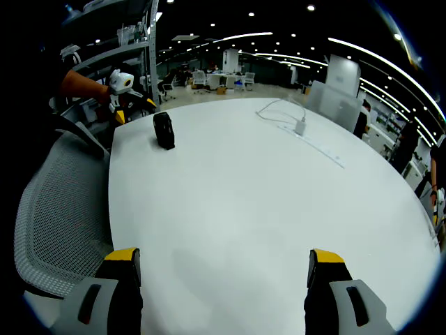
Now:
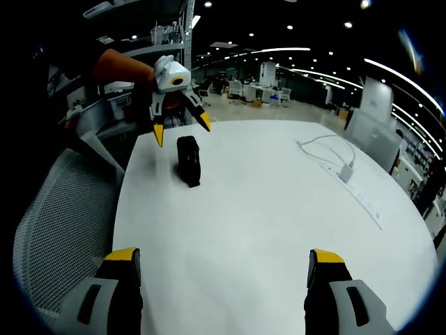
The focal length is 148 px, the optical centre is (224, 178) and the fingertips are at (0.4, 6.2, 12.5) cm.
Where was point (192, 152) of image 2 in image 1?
[166, 122]
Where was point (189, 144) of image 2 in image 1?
[163, 118]
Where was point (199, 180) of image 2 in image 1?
[174, 143]
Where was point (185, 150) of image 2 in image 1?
[161, 122]
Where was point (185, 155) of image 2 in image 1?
[162, 125]
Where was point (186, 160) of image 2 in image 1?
[162, 128]
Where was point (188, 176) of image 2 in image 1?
[165, 143]
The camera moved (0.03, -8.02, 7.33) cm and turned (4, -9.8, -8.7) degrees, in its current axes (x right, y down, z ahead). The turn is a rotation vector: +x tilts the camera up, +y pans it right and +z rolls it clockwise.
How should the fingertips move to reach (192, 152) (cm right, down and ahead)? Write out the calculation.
Match in image 1: (166, 122)
Lens distortion: too large to triangulate
Depth ≈ 29.9 cm
Right of the camera ≈ -6.7 cm
Down from the camera ≈ -5.3 cm
From the fingertips = (right, down, depth) − fingertips = (-6.7, -5.3, 29.9) − (0.4, 6.2, 12.5) = (-7.1, -11.5, 17.4) cm
Is that point where the fingertips would close? no
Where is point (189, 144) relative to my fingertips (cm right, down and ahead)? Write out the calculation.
Match in image 1: (163, 118)
Lens distortion: too large to triangulate
Depth ≈ 29.8 cm
Right of the camera ≈ -7.5 cm
Down from the camera ≈ -7.0 cm
From the fingertips = (right, down, depth) − fingertips = (-7.5, -7.0, 29.8) − (0.4, 6.2, 12.5) = (-7.9, -13.2, 17.3) cm
Is that point where the fingertips would close? no
